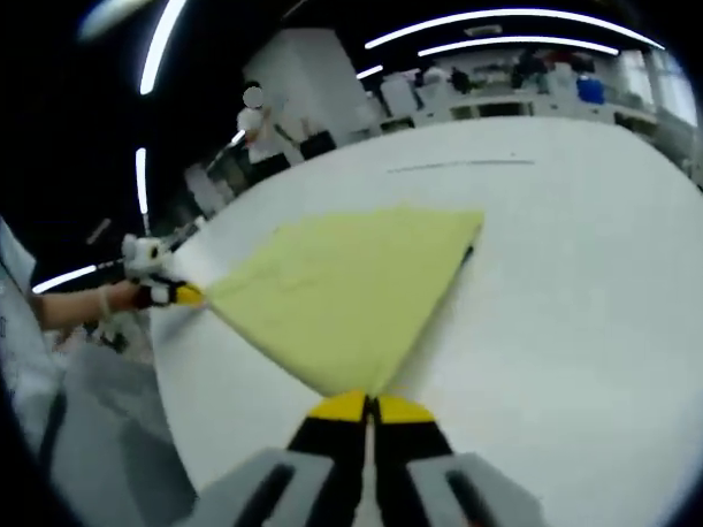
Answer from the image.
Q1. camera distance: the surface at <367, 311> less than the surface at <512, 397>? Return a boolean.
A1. False

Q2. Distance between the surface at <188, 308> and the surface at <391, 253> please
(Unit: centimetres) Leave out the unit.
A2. 40.9

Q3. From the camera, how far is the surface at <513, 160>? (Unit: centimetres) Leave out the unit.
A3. 31.8

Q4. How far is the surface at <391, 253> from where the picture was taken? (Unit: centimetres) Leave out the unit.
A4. 21.8

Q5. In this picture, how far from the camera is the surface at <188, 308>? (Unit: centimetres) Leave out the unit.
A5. 39.1

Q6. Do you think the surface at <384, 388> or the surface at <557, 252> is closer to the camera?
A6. surface at <384, 388>

